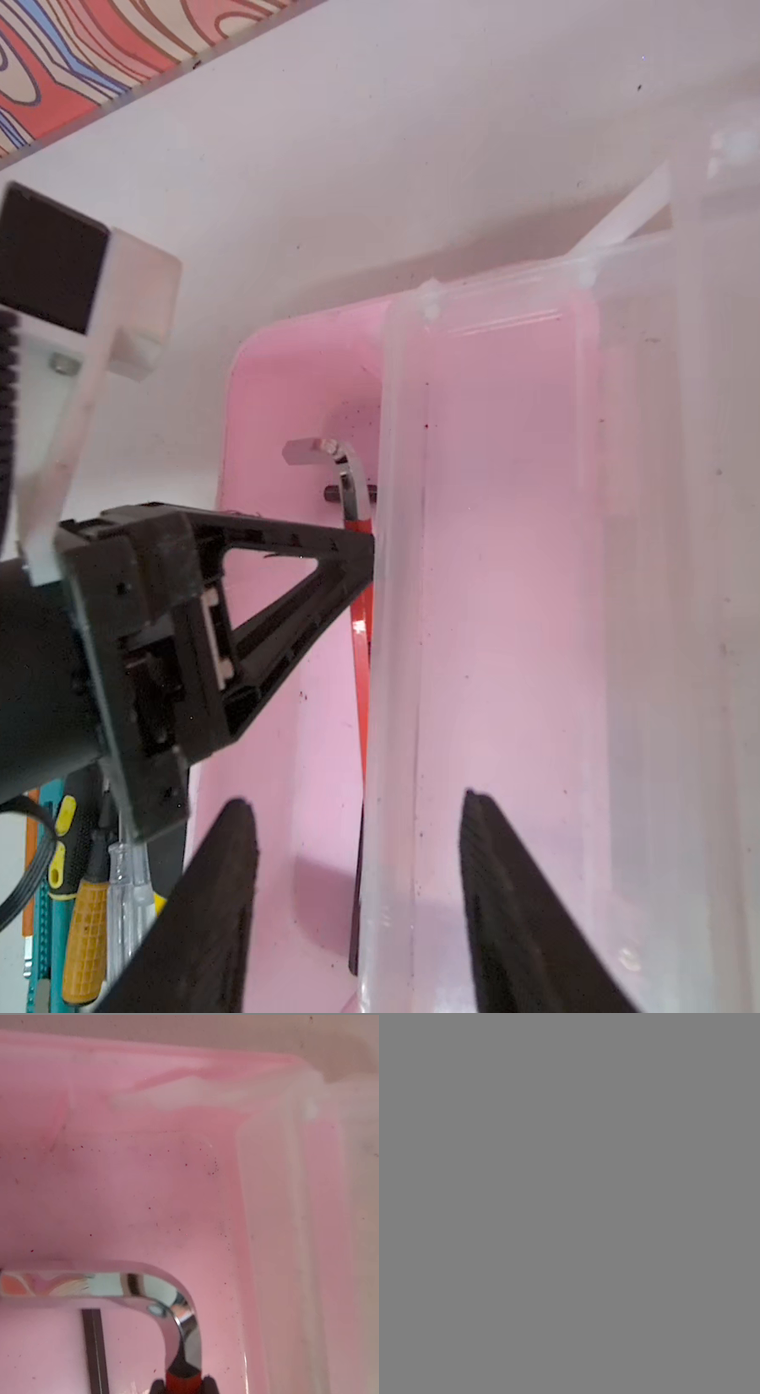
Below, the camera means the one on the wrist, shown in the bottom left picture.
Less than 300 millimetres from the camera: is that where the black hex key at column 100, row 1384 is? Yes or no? Yes
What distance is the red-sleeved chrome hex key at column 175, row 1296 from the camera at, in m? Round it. 0.08
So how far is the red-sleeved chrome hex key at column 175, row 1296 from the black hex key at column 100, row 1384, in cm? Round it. 8
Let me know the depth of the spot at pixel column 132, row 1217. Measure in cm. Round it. 15
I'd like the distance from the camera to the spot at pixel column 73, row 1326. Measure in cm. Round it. 14
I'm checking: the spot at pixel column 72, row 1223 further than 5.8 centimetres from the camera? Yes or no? Yes
